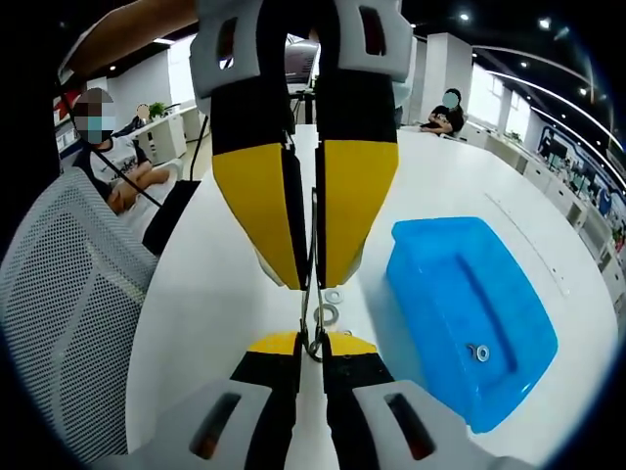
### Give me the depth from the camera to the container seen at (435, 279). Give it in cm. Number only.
17.6

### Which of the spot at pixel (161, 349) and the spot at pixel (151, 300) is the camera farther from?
spot at pixel (151, 300)

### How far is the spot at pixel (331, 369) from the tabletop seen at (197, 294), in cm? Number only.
14.7

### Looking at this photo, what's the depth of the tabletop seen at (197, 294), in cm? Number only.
16.2

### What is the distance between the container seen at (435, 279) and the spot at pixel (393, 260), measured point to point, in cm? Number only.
5.9

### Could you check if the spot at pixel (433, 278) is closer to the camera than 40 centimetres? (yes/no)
Yes.

